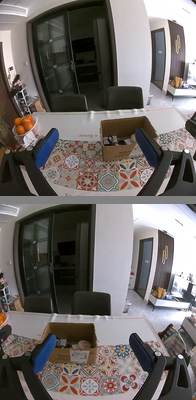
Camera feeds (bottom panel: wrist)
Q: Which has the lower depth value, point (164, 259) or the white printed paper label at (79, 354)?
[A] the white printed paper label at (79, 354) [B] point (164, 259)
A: A
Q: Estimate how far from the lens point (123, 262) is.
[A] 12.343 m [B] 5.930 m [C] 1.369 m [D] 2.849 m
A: C
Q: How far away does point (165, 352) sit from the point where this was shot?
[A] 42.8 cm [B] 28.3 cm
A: A
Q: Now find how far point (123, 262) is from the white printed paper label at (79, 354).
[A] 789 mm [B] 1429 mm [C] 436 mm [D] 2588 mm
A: B
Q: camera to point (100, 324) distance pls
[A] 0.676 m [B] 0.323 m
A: A
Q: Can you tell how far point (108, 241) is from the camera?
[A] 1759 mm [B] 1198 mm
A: B
